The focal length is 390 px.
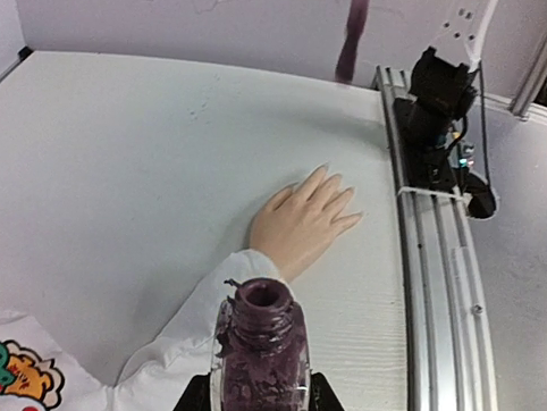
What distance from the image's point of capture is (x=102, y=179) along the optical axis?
1.493ft

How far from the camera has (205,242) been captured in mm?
413

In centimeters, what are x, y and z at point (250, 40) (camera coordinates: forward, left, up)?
(65.5, 4.1, 29.8)

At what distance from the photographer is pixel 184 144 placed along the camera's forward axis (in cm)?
51.1

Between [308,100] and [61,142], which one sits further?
[308,100]

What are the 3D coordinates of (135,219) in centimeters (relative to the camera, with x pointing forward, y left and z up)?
(42.2, 15.7, -1.7)

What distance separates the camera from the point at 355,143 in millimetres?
550

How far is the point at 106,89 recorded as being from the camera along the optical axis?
0.584 m

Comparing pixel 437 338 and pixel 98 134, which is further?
pixel 98 134

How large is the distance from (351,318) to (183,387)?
17.7cm

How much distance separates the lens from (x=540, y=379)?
1.062 feet

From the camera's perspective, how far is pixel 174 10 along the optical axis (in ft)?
2.039

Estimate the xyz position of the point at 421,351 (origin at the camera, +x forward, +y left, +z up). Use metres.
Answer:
(0.343, -0.145, -0.143)

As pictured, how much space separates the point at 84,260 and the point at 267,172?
247 mm

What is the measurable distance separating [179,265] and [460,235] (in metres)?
0.334

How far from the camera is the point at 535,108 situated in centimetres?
69.6

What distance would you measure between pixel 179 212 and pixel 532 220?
0.486 meters

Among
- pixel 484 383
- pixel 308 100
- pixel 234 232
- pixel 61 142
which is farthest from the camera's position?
pixel 308 100

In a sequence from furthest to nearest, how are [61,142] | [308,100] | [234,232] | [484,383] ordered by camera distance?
[308,100], [61,142], [234,232], [484,383]

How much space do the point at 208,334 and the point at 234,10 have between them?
0.546 meters

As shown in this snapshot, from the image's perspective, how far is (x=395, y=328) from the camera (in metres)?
0.368

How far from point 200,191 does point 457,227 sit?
32.5 cm
